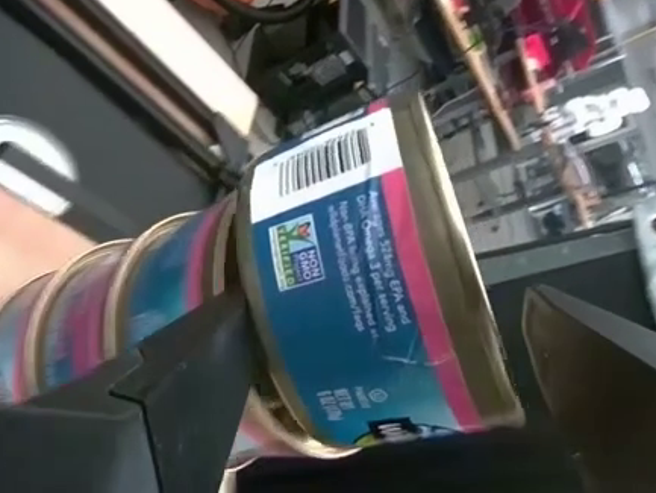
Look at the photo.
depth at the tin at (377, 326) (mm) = 90
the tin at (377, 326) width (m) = 0.043
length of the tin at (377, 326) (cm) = 6.7
